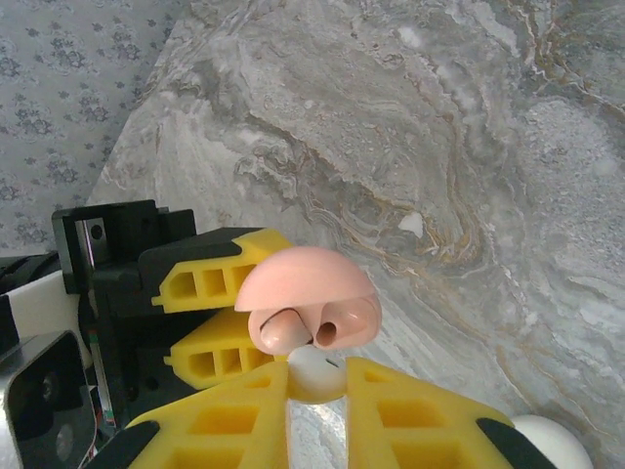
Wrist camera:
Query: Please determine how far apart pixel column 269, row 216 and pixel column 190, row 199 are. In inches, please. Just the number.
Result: 5.2
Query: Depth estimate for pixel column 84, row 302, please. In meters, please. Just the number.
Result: 0.156
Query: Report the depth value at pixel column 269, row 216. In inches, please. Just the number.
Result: 15.2
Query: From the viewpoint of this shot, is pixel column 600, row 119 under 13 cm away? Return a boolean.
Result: False
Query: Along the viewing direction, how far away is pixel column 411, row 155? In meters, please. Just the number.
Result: 0.315
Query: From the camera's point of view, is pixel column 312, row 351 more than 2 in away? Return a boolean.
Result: True
